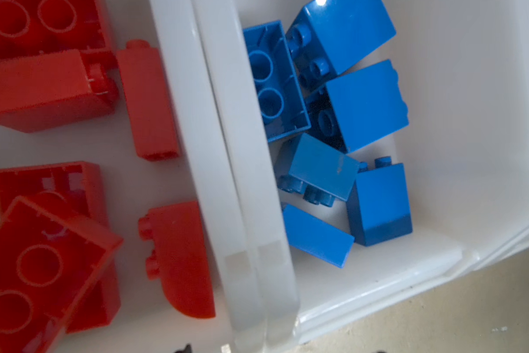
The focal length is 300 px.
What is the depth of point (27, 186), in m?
0.12
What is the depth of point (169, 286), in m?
0.12
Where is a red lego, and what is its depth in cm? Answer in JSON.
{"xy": [178, 263], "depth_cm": 12.2}
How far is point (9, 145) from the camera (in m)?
0.13
